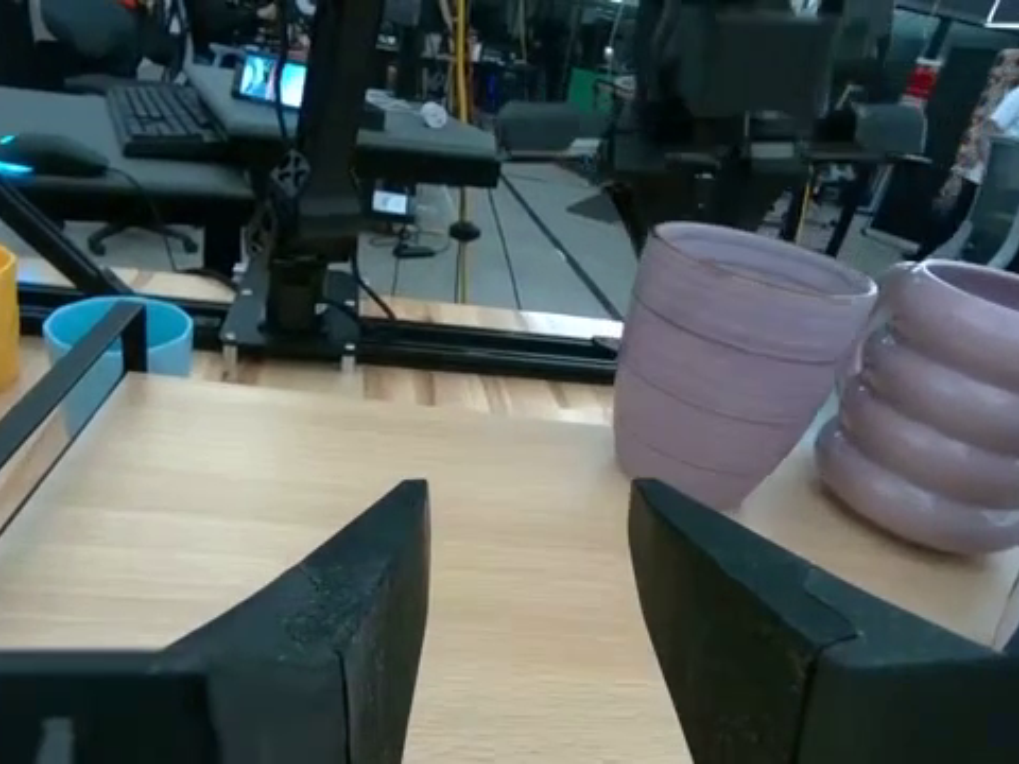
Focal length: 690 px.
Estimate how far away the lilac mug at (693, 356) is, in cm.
26.0
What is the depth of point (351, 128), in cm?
56.2
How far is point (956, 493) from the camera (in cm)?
27.3
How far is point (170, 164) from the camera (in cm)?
94.2
